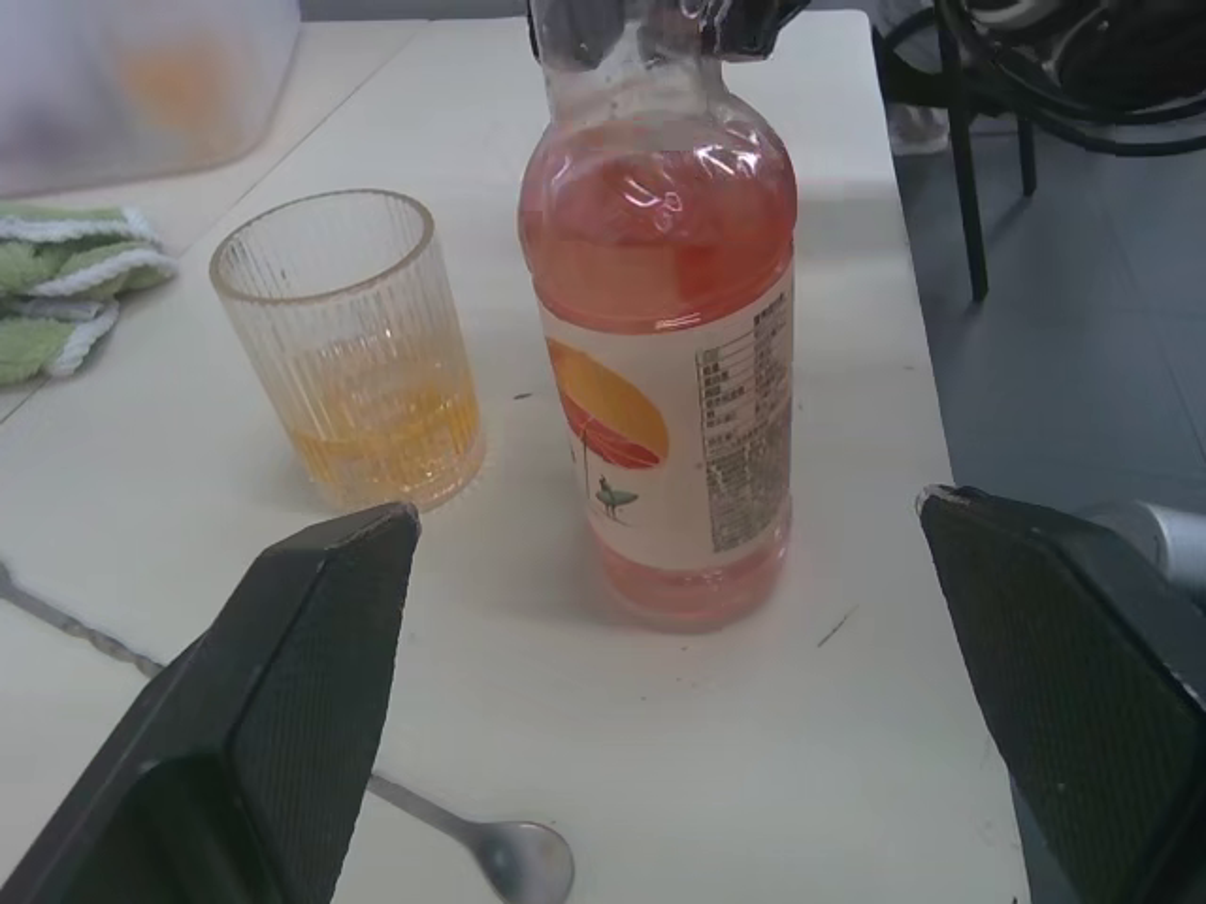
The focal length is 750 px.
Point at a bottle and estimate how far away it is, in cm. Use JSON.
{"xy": [660, 187], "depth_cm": 14.9}
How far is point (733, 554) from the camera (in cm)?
20.9
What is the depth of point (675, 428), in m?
0.17
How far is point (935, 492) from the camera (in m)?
0.10
